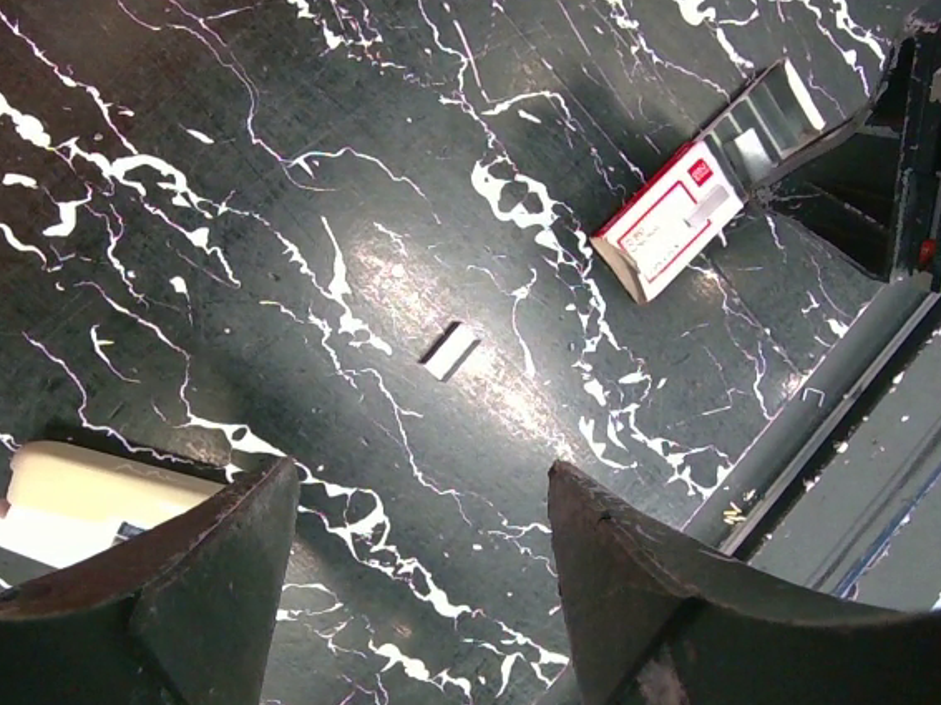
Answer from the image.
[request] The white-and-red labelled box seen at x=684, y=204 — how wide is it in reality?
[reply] 4.1 cm
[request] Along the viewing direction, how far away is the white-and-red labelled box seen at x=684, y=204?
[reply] 29.8 cm
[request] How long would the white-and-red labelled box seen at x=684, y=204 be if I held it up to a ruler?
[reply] 7.0 cm
